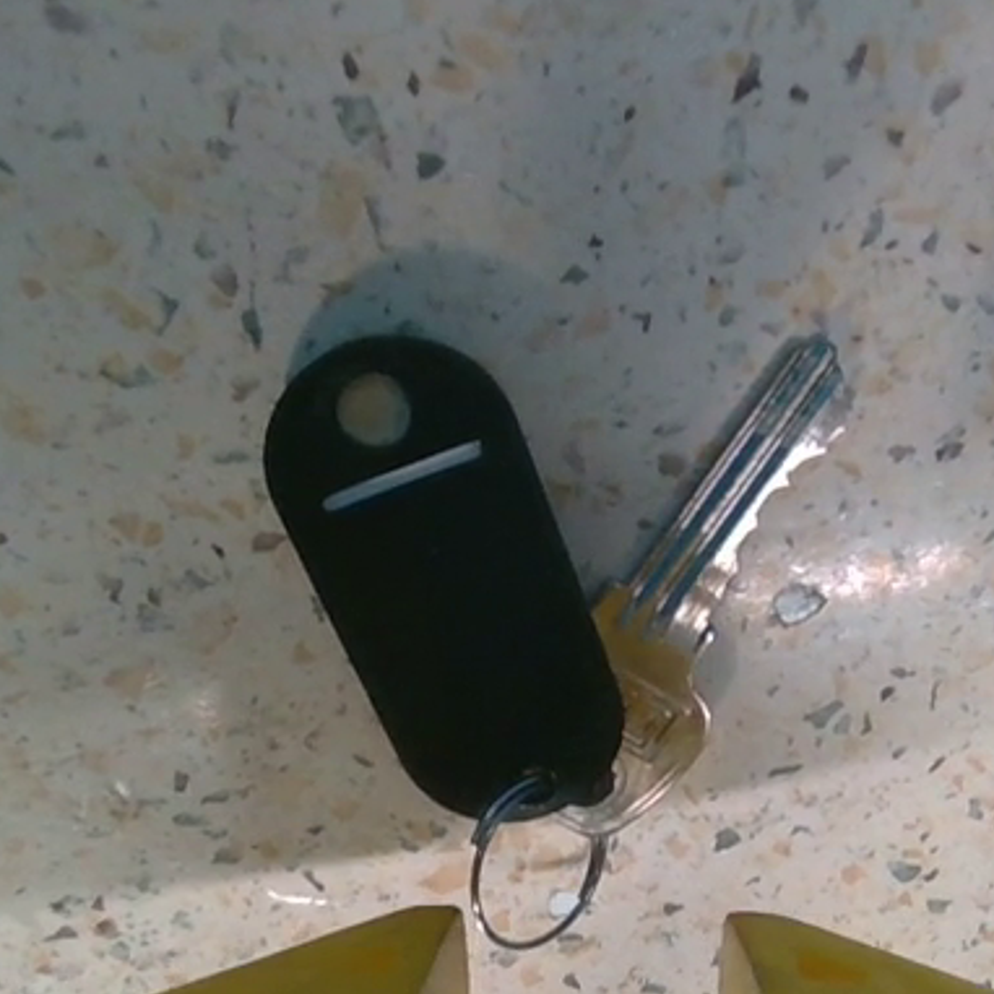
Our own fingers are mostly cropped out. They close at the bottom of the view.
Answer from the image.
The left/right displacement of the silvery blade at pixel (737, 490) relative to the tool tip is 0.013 m right.
Measured in the wrist cam image, the silvery blade at pixel (737, 490)'s vertical distance from the end effector's aim line is 0.038 m up.
Measured along the approach axis, the fingertips are short of the silvery blade at pixel (737, 490) by 0.021 m.
